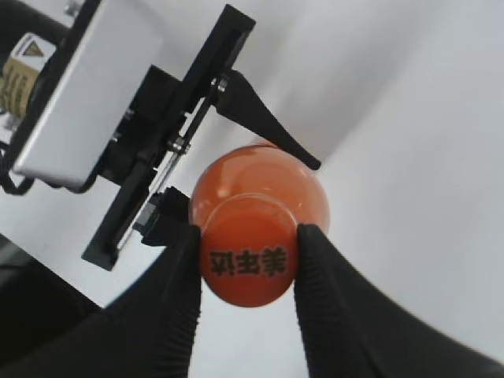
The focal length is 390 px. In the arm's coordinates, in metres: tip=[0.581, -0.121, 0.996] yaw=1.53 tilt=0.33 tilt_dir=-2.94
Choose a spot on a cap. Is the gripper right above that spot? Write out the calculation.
Cap: at (247, 264)
Spot straight below the gripper: (250, 255)
Error right in the image ≈ 0.000 m
Error up in the image ≈ 0.000 m
Image right, in the arm's axes = (cos(yaw), sin(yaw)) = (cos(1.53), sin(1.53)) = (0.041, 0.999)
Image up, in the arm's axes = (-sin(yaw), cos(yaw)) = (-0.999, 0.041)
Move = error right × image right + error up × image up = 0.000 × (0.041, 0.999) + 0.000 × (-0.999, 0.041) = (0.000, 0.000) m
Target = tip + move = (0.581, -0.121) + (0.000, 0.000) = (0.581, -0.121) m
Length of the move = √(0.000² + 0.000²) = 0.000 m
Lined up (within 0.02 m)? 0.000 < 0.02, so yes
